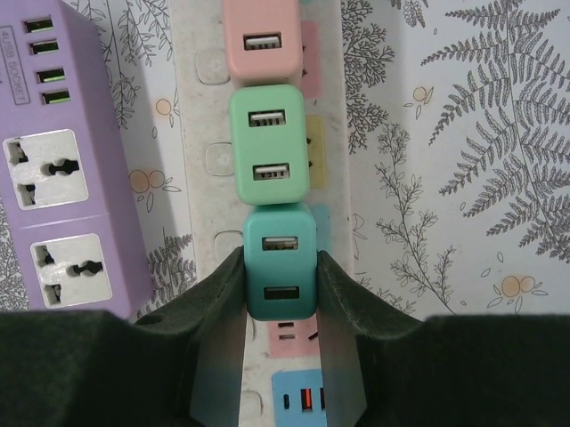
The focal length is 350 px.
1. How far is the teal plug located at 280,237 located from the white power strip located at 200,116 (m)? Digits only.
0.073
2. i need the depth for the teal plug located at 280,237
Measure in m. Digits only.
0.121
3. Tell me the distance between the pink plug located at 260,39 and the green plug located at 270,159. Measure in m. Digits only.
0.040
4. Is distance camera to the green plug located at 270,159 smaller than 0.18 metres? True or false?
True
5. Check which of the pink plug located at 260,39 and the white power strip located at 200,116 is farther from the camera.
white power strip
